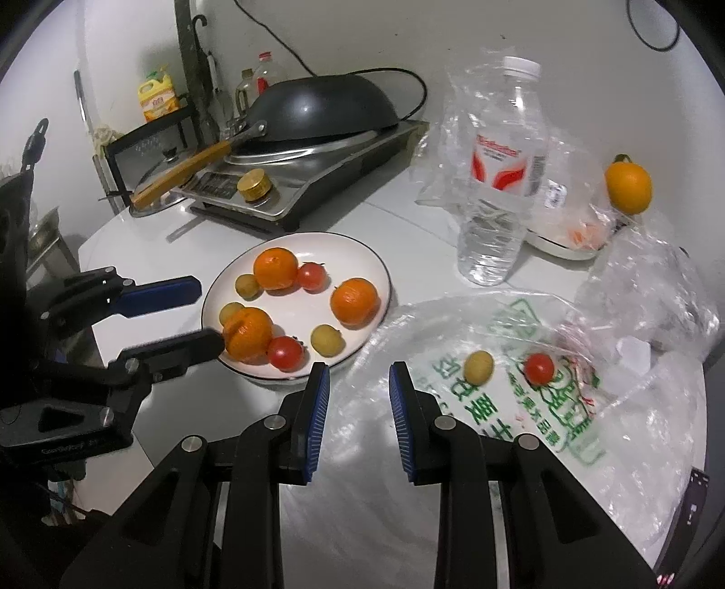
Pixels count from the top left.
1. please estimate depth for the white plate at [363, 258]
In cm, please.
Approximately 27.4 centimeters.
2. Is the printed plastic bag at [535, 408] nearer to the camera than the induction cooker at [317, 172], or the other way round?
the printed plastic bag
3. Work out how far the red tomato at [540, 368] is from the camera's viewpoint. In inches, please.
About 7.2 inches from the camera.
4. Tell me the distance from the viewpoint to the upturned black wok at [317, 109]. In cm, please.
About 36.4 centimeters.
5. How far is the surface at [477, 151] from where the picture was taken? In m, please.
Maybe 0.199 meters.
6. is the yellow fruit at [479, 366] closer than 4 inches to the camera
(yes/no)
No
